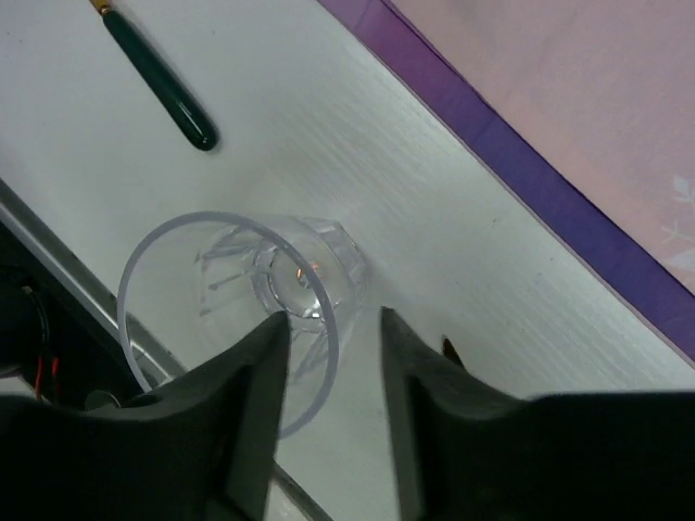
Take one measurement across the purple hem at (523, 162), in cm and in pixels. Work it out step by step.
Actual span ≈ 1.9 cm
Edge pixels: (504, 182), (535, 150)
Span in pixels = √((535 − 504)² + (182 − 150)²) = 45 px
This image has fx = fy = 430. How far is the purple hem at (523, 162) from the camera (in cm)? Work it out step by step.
Distance from the camera = focal length × actual span / span in pixels = 430 × 1.9 / 45 = 18.2 cm
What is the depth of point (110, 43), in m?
0.229
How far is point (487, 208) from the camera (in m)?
0.198
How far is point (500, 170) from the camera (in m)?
0.193
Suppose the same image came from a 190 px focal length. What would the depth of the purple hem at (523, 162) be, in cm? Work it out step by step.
Distance from the camera = focal length × actual span / span in pixels = 190 × 1.9 / 45 = 8.0 cm
